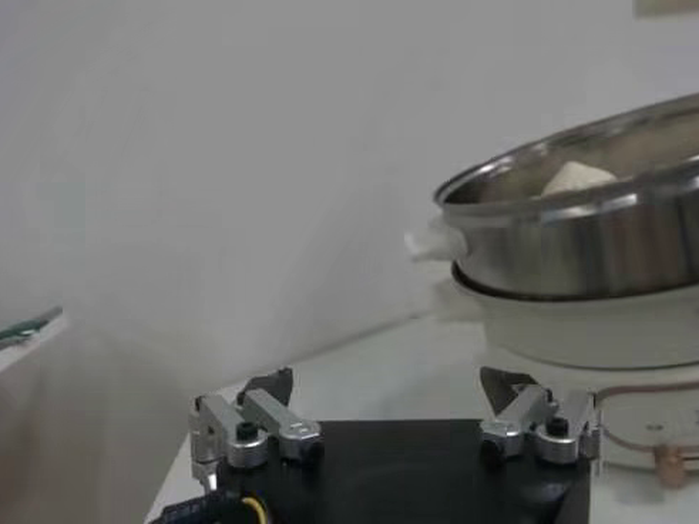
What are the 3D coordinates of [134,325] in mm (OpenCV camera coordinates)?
(-334, 99, 734)

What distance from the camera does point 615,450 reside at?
32.2cm

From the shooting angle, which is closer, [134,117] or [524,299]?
[524,299]

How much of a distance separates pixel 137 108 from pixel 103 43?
9.1cm

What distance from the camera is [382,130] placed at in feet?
2.20

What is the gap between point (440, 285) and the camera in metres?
0.44

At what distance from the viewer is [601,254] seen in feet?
0.91

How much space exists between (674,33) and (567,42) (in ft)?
0.50

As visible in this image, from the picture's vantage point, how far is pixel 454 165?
0.69 meters

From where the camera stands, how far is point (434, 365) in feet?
1.90

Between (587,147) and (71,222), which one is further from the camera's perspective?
(71,222)

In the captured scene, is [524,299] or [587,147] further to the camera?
[587,147]

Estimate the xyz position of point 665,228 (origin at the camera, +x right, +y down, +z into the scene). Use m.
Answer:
(0.179, -0.019, 0.257)

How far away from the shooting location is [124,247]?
0.70 meters

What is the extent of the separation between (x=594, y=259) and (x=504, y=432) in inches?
6.79

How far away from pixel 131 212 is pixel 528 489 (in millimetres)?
684

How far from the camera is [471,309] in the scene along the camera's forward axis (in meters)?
0.39

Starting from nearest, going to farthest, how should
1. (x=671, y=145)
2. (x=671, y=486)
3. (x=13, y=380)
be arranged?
(x=671, y=486) → (x=671, y=145) → (x=13, y=380)

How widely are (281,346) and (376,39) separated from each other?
1.561ft

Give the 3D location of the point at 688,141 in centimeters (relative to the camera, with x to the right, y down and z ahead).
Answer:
(33.1, -11.7, 44.3)

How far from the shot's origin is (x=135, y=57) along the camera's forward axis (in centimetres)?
63.8

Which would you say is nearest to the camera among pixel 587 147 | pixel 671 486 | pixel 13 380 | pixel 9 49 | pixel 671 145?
pixel 671 486

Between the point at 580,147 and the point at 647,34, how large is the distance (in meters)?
0.30
